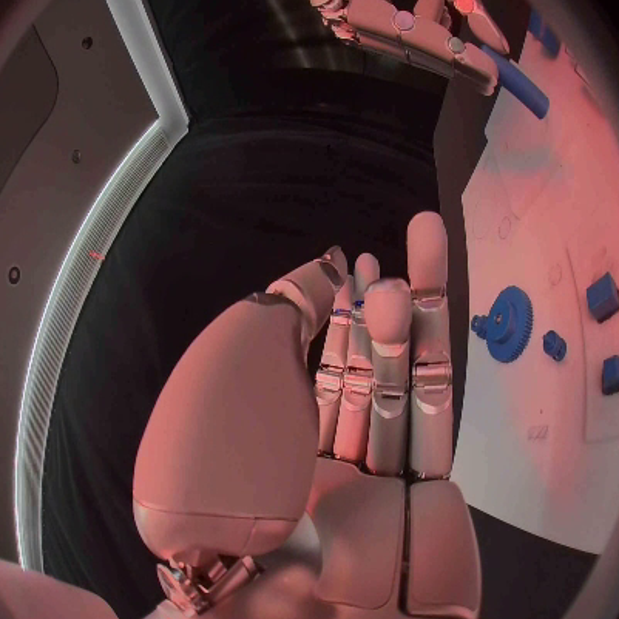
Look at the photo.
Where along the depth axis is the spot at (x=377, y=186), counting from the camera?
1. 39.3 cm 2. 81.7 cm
2
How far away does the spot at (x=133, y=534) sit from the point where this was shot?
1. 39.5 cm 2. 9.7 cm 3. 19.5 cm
1
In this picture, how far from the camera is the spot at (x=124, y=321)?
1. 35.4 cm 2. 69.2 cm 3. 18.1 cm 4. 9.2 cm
2
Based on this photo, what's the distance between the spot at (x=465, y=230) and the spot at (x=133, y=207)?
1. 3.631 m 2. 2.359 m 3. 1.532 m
3
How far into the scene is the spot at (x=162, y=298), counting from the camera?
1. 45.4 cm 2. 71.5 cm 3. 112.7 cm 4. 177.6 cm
2
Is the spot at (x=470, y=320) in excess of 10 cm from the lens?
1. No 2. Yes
2
